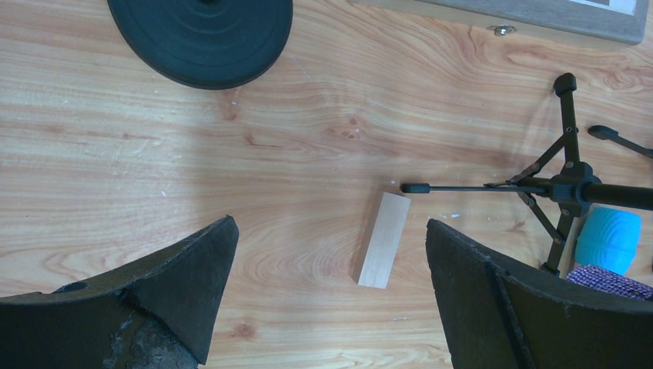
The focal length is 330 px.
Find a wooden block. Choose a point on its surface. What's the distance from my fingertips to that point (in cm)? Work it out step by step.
Where the fingertips would meet: at (329, 226), depth ≈ 14.9 cm
Wooden block: at (383, 250), depth ≈ 26.1 cm
Forward = object depth − fingertip depth = 26.1 − 14.9 = 11.2 cm
Right of the fingertips ≈ 4.2 cm
Down from the fingertips ≈ 3.2 cm
Total distance = √(forward² + right² + down²) = √(11.2² + 4.2² + 3.2²) = 12.4 cm
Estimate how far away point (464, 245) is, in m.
0.108
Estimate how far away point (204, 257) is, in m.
0.112
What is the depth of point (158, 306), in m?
0.083
